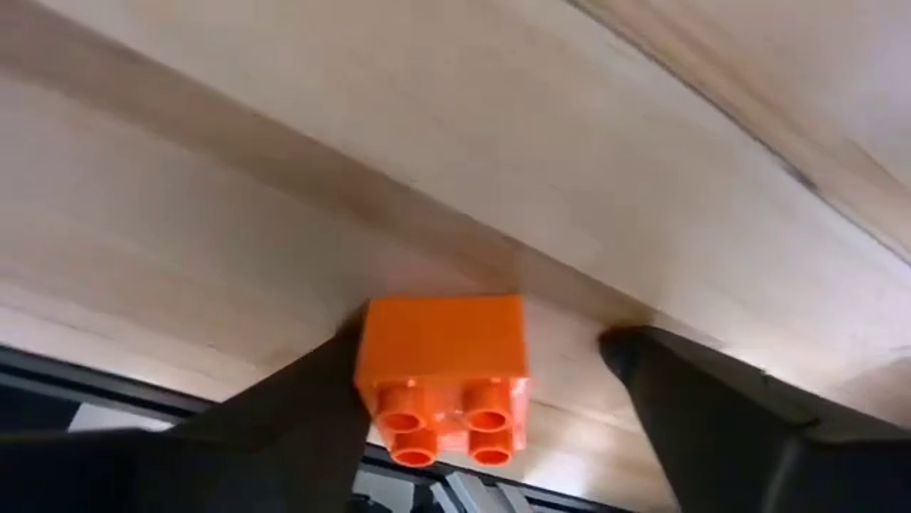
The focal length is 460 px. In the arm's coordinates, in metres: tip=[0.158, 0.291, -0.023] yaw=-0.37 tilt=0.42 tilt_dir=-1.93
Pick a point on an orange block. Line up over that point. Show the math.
Orange block: at (443, 374)
Going straight down, the gripper lands at: (508, 334)
Error right in the picture ≈ -0.014 m
Error up in the picture ≈ 0.022 m (measured in the arm's xy plane; from this camera angle, the point appears below the landing spot)
Picture right, in the arm's axes = (cos(yaw), sin(yaw)) = (cos(-0.37), sin(-0.37)) = (0.932, -0.362)
Picture up, in the arm's axes = (-sin(yaw), cos(yaw)) = (0.362, 0.932)
Move = error right × picture right + error up × picture up = -0.014 × (0.932, -0.362) + 0.022 × (0.362, 0.932) = (-0.005, 0.026) m
Goal = tip + move = (0.158, 0.291) + (-0.005, 0.026) = (0.153, 0.317) m
Distance to move = √((-0.005)² + 0.026²) = 0.026 m
Lined up before the move (within 0.02 m)? 0.026 ≥ 0.02, so no
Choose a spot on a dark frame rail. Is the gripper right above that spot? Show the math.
Dark frame rail: at (128, 378)
Going straight down, the gripper lands at: (508, 334)
Error right in the picture ≈ -0.087 m
Error up in the picture ≈ -0.004 m
Picture right, in the arm's axes = (cos(yaw), sin(yaw)) = (cos(-0.37), sin(-0.37)) = (0.932, -0.362)
Picture up, in the arm's axes = (-sin(yaw), cos(yaw)) = (0.362, 0.932)
Move = error right × picture right + error up × picture up = -0.087 × (0.932, -0.362) + (-0.004) × (0.362, 0.932) = (-0.083, 0.028) m
Goal = tip + move = (0.158, 0.291) + (-0.083, 0.028) = (0.075, 0.319) m
Distance to move = √((-0.083)² + 0.028²) = 0.088 m
Lined up (within 0.02 m)? 0.088 ≥ 0.02, so no
